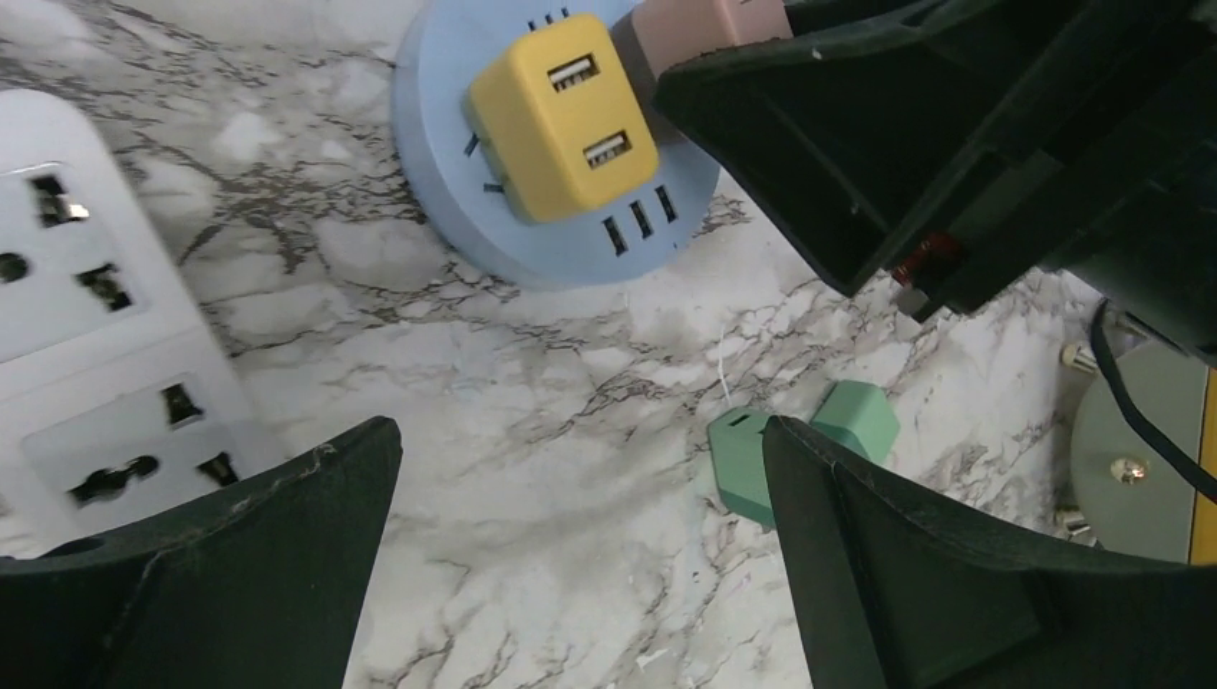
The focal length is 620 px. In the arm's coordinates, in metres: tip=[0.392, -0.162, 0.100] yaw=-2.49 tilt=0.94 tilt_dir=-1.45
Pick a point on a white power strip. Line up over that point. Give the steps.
White power strip: at (132, 434)
Where the gripper would land: (453, 386)
Offset right in the picture ≈ -0.089 m
Offset up in the picture ≈ 0.001 m
Picture right, in the arm's axes = (cos(yaw), sin(yaw)) = (cos(-2.49), sin(-2.49)) = (-0.795, -0.606)
Picture up, in the arm's axes = (-sin(yaw), cos(yaw)) = (0.606, -0.795)
Move = offset right × picture right + offset up × picture up = -0.089 × (-0.795, -0.606) + 0.001 × (0.606, -0.795) = (0.071, 0.053) m
Target = tip + move = (0.392, -0.162) + (0.071, 0.053) = (0.463, -0.109) m
Distance to move = √(0.071² + 0.053²) = 0.089 m
Already lined up (within 0.02 m)? 0.089 ≥ 0.02, so no
